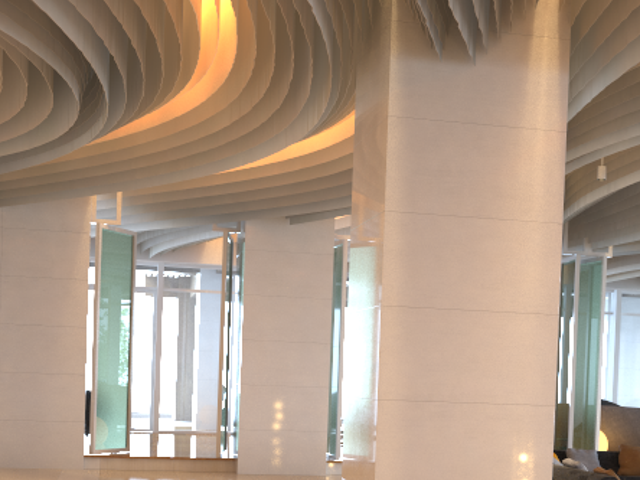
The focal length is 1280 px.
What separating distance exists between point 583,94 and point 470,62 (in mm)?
1411

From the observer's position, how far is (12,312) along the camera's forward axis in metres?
17.8

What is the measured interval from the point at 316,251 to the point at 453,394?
32.1 ft

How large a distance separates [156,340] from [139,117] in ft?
41.6

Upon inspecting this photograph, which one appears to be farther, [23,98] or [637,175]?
[637,175]

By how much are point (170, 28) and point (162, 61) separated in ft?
5.61

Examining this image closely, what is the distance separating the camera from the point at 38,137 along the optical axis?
12821mm

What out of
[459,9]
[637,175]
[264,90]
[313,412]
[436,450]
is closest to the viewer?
[459,9]

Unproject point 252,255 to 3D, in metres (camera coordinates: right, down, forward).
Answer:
(-0.92, 0.23, 18.07)

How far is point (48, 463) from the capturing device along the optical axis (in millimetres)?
17636

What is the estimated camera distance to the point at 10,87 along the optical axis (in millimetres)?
12428

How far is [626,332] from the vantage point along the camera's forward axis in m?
26.9

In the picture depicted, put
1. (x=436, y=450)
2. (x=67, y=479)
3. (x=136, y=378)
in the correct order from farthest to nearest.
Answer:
1. (x=136, y=378)
2. (x=67, y=479)
3. (x=436, y=450)

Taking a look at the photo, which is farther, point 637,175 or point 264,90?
point 637,175

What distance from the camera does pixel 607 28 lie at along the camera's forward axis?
846 centimetres

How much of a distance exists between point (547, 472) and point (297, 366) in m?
9.62

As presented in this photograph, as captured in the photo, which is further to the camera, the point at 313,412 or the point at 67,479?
the point at 313,412

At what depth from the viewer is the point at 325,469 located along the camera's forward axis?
1791 cm

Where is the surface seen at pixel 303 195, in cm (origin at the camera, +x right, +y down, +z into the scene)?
(-20, -55, 1652)

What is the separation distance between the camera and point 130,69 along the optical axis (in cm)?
1213

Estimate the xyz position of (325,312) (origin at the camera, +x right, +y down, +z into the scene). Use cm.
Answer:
(7, 102, 1814)

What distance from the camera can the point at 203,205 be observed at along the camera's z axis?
1794 cm

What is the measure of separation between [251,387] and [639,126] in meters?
8.59
